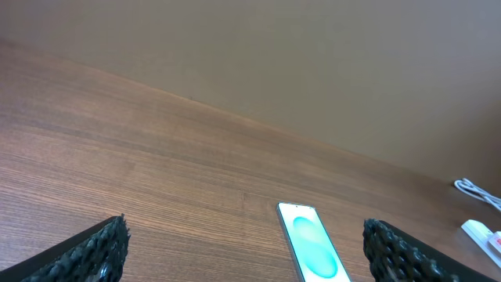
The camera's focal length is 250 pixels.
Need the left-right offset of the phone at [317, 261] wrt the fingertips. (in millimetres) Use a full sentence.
The TCP must translate sideways to align with the phone at [317, 261], by 87 mm right.
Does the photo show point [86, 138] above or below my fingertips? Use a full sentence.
In the photo, point [86, 138] is above the fingertips.
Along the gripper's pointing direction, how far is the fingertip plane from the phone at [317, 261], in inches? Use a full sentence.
The fingertips would draw level with the phone at [317, 261] after a forward move of 6.1 in.
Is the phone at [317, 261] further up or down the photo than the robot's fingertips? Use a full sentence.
The phone at [317, 261] is further down in the photo.
